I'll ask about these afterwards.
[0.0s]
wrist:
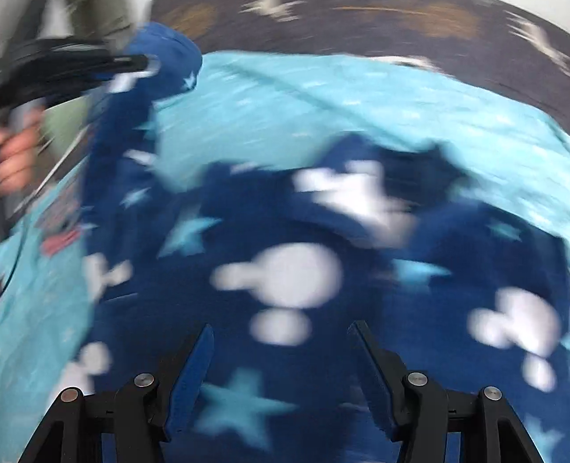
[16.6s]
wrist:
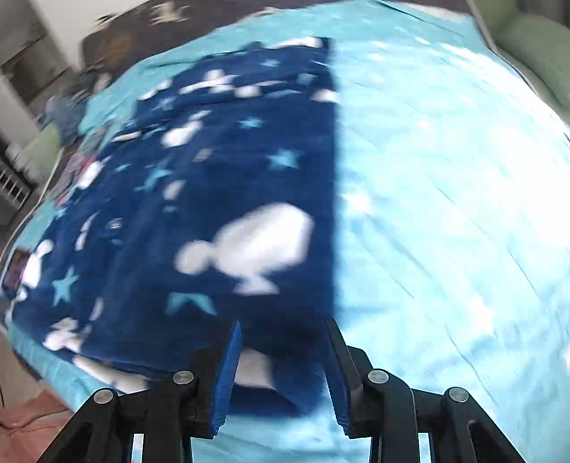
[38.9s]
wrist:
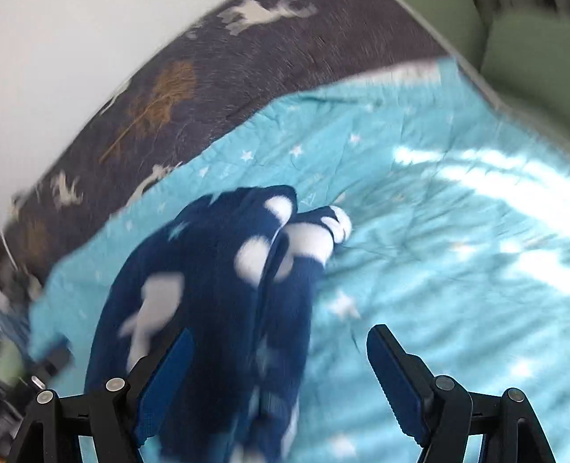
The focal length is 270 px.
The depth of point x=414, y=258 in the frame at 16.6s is 17.2 centimetres.
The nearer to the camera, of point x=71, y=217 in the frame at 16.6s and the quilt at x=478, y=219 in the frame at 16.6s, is the quilt at x=478, y=219 in the frame at 16.6s.
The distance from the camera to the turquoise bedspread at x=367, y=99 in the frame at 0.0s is 50.9 centimetres.
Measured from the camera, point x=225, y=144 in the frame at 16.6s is 25.9 centimetres away.
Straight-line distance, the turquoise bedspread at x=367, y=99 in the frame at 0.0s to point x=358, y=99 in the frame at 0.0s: 2.0 centimetres.
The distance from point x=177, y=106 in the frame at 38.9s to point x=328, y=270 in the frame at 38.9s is 69.9 centimetres.
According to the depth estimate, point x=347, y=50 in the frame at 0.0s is 60.7 centimetres from the camera.
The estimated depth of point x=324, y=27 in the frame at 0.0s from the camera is 65.0 centimetres.
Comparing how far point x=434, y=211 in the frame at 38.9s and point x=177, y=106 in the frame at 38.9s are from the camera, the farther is point x=177, y=106 in the frame at 38.9s.
